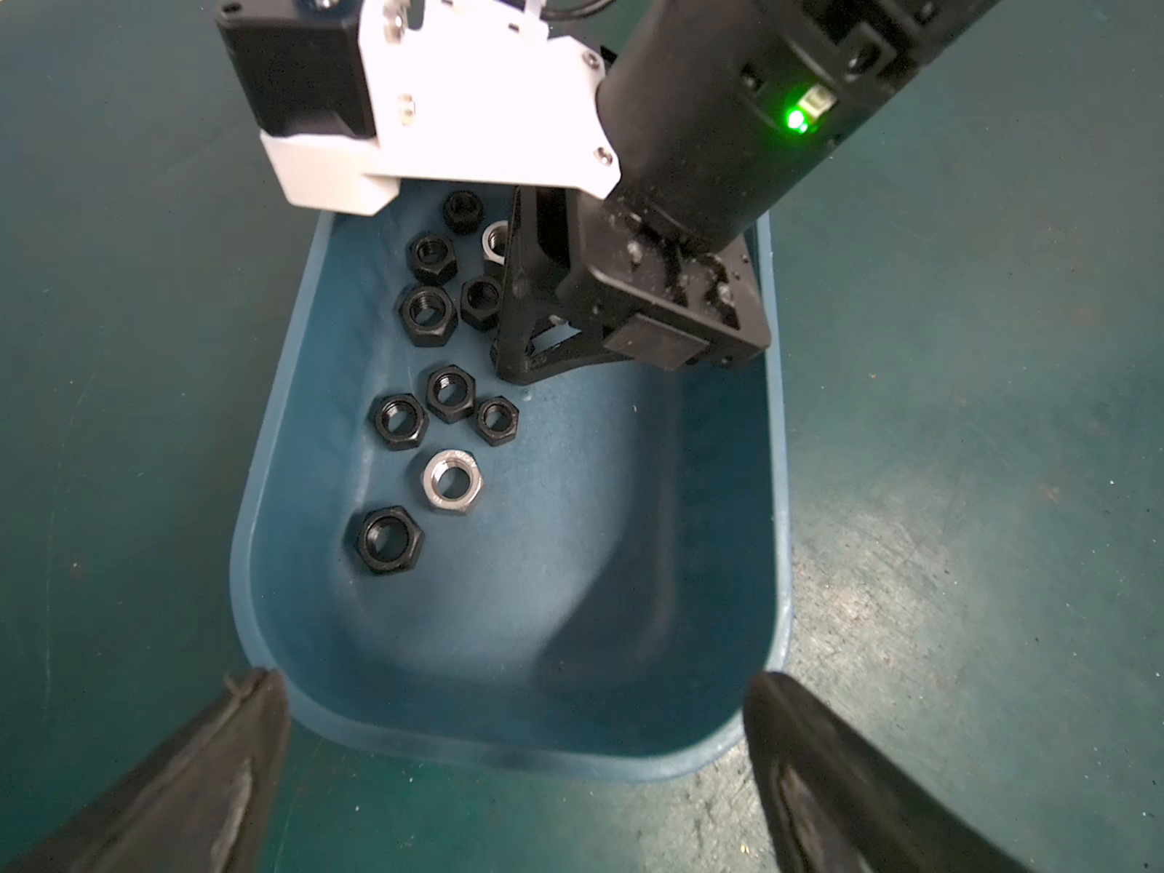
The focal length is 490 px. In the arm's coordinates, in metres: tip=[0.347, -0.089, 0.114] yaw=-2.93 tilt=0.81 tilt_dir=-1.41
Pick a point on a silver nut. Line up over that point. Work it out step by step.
Silver nut: at (453, 459)
Where the gripper would land: (502, 655)
Offset right in the image ~ -0.022 m
Offset up in the image ~ 0.071 m
Image right, in the arm's axes = (cos(yaw), sin(yaw)) = (cos(-2.93), sin(-2.93)) = (-0.978, -0.210)
Image up, in the arm's axes = (-sin(yaw), cos(yaw)) = (0.210, -0.978)
Move = offset right * image right + offset up * image up = -0.022 * (-0.978, -0.210) + 0.071 * (0.210, -0.978) = (0.036, -0.065) m
Goal = tip + move = (0.347, -0.089) + (0.036, -0.065) = (0.383, -0.154) m
Length of the move = sqrt(0.036**2 + (-0.065)**2) = 0.074 m
Already lined up (within 0.02 m)? 0.074 >= 0.02, so no
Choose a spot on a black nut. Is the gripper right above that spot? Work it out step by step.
Black nut: at (448, 383)
Where the gripper would land: (502, 655)
Offset right in the image ~ -0.026 m
Offset up in the image ~ 0.105 m
Image right, in the arm's axes = (cos(yaw), sin(yaw)) = (cos(-2.93), sin(-2.93)) = (-0.978, -0.210)
Image up, in the arm's axes = (-sin(yaw), cos(yaw)) = (0.210, -0.978)
Move = offset right * image right + offset up * image up = -0.026 * (-0.978, -0.210) + 0.105 * (0.210, -0.978) = (0.047, -0.097) m
Goal = tip + move = (0.347, -0.089) + (0.047, -0.097) = (0.394, -0.186) m
Length of the move = sqrt(0.047**2 + (-0.097)**2) = 0.108 m
Lined up (within 0.02 m)? 0.108 >= 0.02, so no
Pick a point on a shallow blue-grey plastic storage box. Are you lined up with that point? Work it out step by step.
Shallow blue-grey plastic storage box: at (584, 620)
Where the gripper would land: (502, 655)
Offset right in the image ~ 0.032 m
Offset up in the image ~ 0.012 m
Image right, in the arm's axes = (cos(yaw), sin(yaw)) = (cos(-2.93), sin(-2.93)) = (-0.978, -0.210)
Image up, in the arm's axes = (-sin(yaw), cos(yaw)) = (0.210, -0.978)
Move = offset right * image right + offset up * image up = 0.032 * (-0.978, -0.210) + 0.012 * (0.210, -0.978) = (-0.029, -0.018) m
Goal = tip + move = (0.347, -0.089) + (-0.029, -0.018) = (0.318, -0.107) m
Length of the move = sqrt((-0.029)**2 + (-0.018)**2) = 0.034 m
Lined up (within 0.02 m)? 0.034 >= 0.02, so no
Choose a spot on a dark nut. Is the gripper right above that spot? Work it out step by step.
Dark nut: at (429, 313)
Where the gripper would land: (502, 655)
Offset right in the image ~ -0.036 m
Offset up in the image ~ 0.139 m
Image right, in the arm's axes = (cos(yaw), sin(yaw)) = (cos(-2.93), sin(-2.93)) = (-0.978, -0.210)
Image up, in the arm's axes = (-sin(yaw), cos(yaw)) = (0.210, -0.978)
Move = offset right * image right + offset up * image up = -0.036 * (-0.978, -0.210) + 0.139 * (0.210, -0.978) = (0.064, -0.128) m
Goal = tip + move = (0.347, -0.089) + (0.064, -0.128) = (0.411, -0.217) m
Length of the move = sqrt(0.064**2 + (-0.128)**2) = 0.143 m
Lined up (within 0.02 m)? 0.143 >= 0.02, so no
